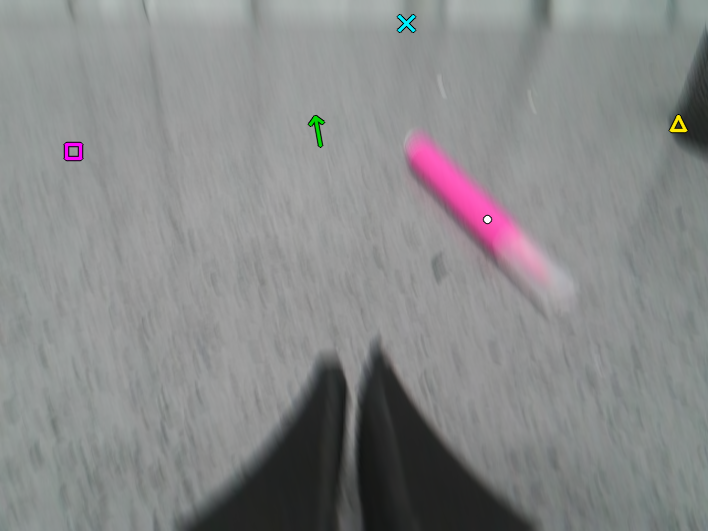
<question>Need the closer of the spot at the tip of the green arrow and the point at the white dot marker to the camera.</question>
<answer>the point at the white dot marker</answer>
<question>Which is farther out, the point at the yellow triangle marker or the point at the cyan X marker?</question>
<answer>the point at the cyan X marker</answer>
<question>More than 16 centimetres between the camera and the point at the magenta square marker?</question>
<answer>yep</answer>
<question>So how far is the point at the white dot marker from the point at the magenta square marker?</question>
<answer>22.8 centimetres</answer>
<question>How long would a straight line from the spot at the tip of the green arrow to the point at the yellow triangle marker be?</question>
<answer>22.5 centimetres</answer>
